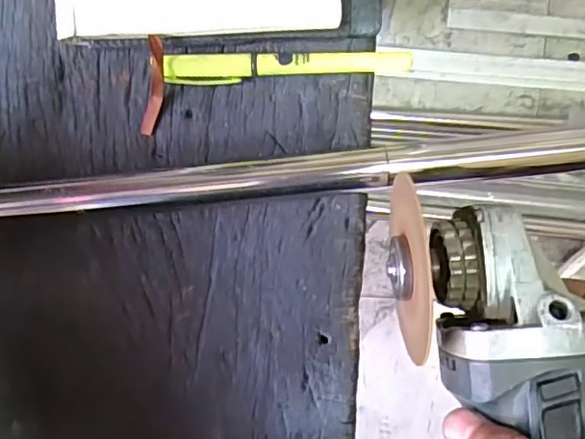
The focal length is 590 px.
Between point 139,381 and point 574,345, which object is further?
point 139,381

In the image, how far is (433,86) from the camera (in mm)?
709

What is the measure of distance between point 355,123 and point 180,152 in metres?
0.10

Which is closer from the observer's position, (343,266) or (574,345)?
(574,345)

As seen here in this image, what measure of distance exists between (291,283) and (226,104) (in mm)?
108

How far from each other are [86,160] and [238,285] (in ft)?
0.37

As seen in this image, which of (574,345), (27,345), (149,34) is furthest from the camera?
(27,345)

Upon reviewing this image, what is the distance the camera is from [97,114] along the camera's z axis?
0.33m

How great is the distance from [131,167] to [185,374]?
0.12m

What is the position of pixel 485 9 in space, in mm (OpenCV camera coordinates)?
(228, -248, 693)

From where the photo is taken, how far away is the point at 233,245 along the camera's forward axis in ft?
1.10

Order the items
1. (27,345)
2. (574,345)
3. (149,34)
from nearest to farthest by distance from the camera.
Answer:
(574,345) → (149,34) → (27,345)

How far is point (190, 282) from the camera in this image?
0.34 metres

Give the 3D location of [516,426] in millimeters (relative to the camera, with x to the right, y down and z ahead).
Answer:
(95, 87, 248)

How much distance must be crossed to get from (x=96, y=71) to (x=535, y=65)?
56.2cm

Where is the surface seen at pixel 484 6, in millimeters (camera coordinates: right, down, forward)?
(226, -251, 693)

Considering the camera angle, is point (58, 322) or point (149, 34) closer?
point (149, 34)

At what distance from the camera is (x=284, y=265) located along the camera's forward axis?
0.34m

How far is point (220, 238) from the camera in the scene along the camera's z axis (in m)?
0.34

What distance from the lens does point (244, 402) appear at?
0.34 m

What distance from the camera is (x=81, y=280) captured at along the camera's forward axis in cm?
34.0

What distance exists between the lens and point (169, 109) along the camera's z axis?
329 millimetres

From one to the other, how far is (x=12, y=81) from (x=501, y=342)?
0.940 feet
